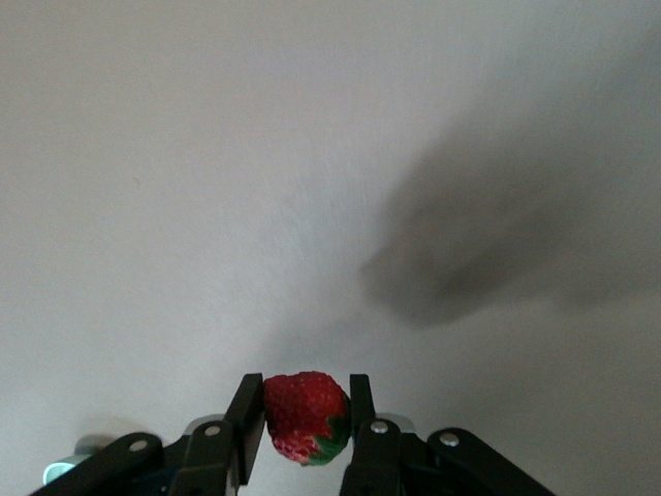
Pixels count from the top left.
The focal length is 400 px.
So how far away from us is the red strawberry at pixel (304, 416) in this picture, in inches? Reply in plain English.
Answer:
Looking through the camera, the red strawberry at pixel (304, 416) is about 5.5 inches away.
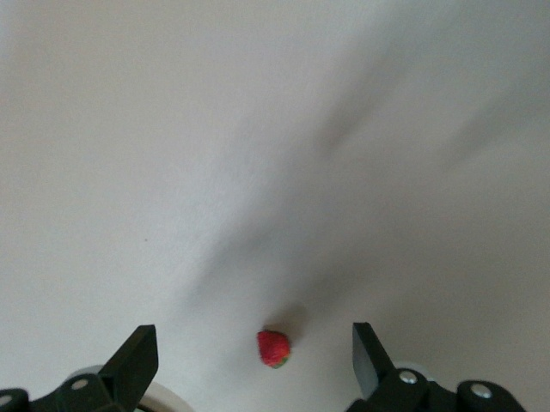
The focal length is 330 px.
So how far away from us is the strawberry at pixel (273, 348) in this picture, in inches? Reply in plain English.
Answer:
Looking through the camera, the strawberry at pixel (273, 348) is about 12.9 inches away.
